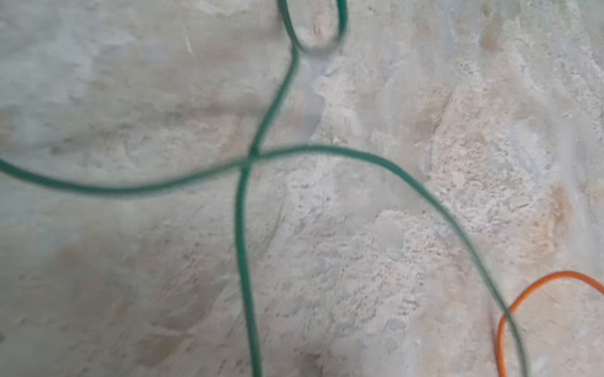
Please report the distance between the lens and the surface at [585, 110]. In cm, please. Round it.
about 16 cm

distance camera the surface at [303, 244]
In cm, please. Round it.
about 11 cm

How far away from the viewer does the surface at [221, 83] sit, in cm? Round it.
about 11 cm

Depth check: is the surface at [593, 271] in front of the surface at [163, 100] from the camera's point of view? Yes or no?
no

which of the surface at [225, 56] and the surface at [394, 2] does the camera see from farther away
the surface at [394, 2]

Give the 3D distance separating the surface at [585, 110] and the surface at [163, 100]. In cm, please. Round it.
about 15 cm

